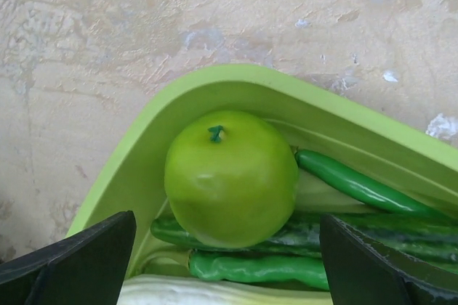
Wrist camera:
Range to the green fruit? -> 15.4 cm
